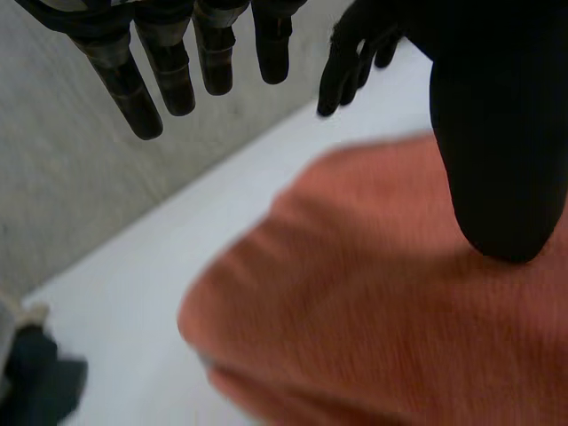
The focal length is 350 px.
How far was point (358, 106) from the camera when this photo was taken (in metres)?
0.535

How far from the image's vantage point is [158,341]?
0.871ft

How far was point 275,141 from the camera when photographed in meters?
0.603

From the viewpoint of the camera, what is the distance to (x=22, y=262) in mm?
532

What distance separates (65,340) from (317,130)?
415 mm

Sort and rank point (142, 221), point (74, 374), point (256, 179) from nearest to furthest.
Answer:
point (74, 374)
point (256, 179)
point (142, 221)

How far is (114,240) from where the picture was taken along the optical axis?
57.6 centimetres

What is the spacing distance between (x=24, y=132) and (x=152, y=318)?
40.0 centimetres

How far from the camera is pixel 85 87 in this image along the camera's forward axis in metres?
0.535

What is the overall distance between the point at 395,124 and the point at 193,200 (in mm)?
314

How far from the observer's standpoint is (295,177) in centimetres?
40.9

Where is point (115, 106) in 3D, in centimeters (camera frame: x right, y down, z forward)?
(-27.4, -17.8, 56.0)

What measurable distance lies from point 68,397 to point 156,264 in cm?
17.1

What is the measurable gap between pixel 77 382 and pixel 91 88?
457mm

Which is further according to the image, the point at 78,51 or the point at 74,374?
the point at 78,51

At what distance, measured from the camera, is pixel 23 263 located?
0.533 m

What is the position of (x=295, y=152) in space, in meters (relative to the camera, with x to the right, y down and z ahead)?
(0.014, -0.090, 0.494)

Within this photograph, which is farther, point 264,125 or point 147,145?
point 264,125

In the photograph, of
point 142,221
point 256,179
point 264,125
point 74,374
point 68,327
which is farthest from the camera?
point 264,125

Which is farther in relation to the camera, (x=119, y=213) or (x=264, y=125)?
(x=264, y=125)

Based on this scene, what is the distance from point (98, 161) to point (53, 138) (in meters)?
0.068

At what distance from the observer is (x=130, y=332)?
29.5 centimetres

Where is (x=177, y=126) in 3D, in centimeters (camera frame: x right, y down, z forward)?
(-18.9, -15.9, 61.6)
